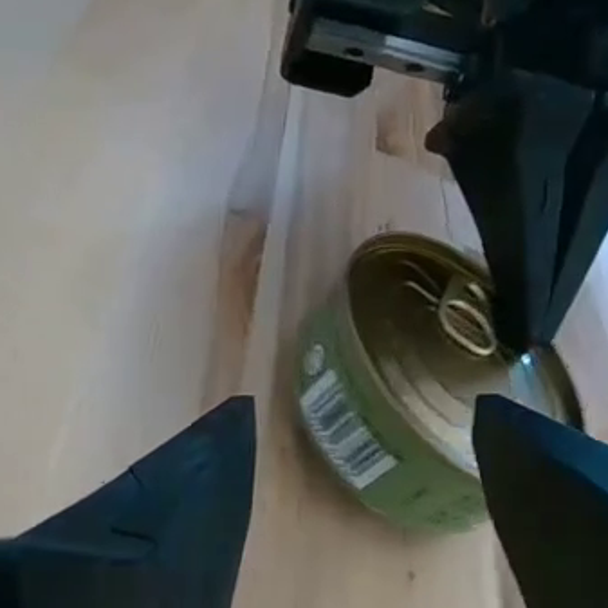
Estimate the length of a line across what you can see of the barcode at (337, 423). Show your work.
Physical span ≈ 2.9 cm
Opposite edges: (312, 387), (376, 479)
Span in pixels = √((376 - 312)² + (479 - 387)²) = 112 px
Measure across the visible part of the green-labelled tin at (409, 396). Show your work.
Physical span ≈ 6.2 cm
Opposite edges: (336, 470), (488, 318)
Span in pixels = √((488 - 336)² + (470 - 318)²) = 215 px
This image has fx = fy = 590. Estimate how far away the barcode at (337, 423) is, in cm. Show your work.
Distance from the camera = focal length × physical span / span in pixels = 590 × 2.9 / 112 = 15.3 cm
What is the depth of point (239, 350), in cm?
17.7
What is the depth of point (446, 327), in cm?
16.4
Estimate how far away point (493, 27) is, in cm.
17.8
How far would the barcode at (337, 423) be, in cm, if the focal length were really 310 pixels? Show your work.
Distance from the camera = focal length × physical span / span in pixels = 310 × 2.9 / 112 = 8.0 cm
